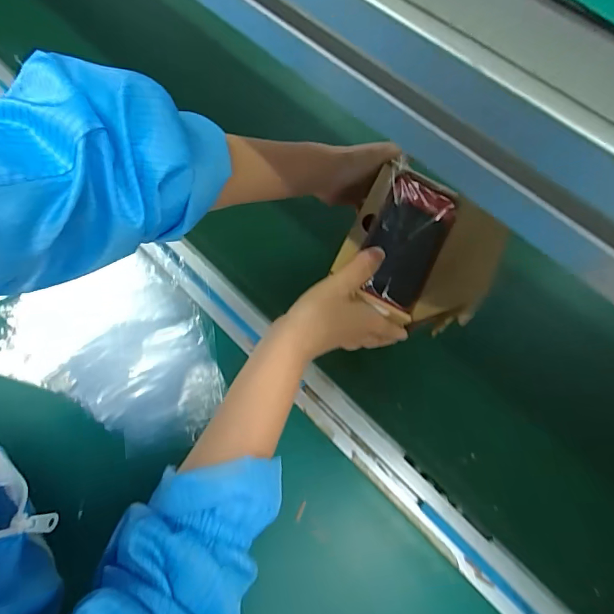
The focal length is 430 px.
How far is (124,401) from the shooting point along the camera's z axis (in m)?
0.47

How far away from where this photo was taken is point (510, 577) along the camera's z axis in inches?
16.52

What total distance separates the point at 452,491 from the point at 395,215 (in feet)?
0.94

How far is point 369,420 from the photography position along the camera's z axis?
472mm

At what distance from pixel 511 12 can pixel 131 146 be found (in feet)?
0.86

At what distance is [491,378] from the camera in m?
0.49

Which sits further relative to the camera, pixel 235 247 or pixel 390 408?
pixel 235 247

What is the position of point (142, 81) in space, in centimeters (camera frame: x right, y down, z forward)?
(-11.1, -15.2, 29.3)

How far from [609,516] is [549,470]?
0.211 feet

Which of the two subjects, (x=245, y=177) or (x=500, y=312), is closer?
(x=245, y=177)

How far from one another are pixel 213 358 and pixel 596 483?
0.42 metres

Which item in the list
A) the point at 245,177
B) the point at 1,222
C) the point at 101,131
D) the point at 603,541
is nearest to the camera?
the point at 1,222

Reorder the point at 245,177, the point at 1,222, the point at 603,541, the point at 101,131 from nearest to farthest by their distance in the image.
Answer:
the point at 1,222 → the point at 101,131 → the point at 245,177 → the point at 603,541

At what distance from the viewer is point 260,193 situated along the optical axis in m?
0.41

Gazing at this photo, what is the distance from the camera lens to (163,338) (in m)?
0.49

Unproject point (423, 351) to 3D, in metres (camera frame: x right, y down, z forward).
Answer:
(0.134, 0.051, 0.498)

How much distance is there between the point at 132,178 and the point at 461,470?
41.4 centimetres

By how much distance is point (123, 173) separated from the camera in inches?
11.76

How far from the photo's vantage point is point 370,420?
47.2 cm

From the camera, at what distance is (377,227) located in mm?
387

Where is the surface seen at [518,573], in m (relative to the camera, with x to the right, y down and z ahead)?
(0.206, 0.259, 0.422)

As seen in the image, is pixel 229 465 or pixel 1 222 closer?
pixel 1 222

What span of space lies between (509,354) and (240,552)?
36.5cm
